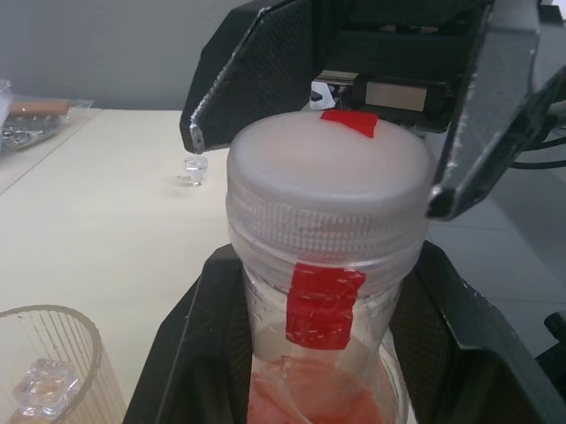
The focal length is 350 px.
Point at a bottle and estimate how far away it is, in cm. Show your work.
Position in the image: (323, 162)
Edge pixels: (244, 267), (411, 267)
Size in the image = 411 - 244 = 167 px
Physical size: about 2.9 cm
Depth = focal length * physical size / size in the image = 350 * 2.9 / 167 = 6.1 cm
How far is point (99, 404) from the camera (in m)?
0.136
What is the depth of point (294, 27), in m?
0.084
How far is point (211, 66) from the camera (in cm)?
6.7
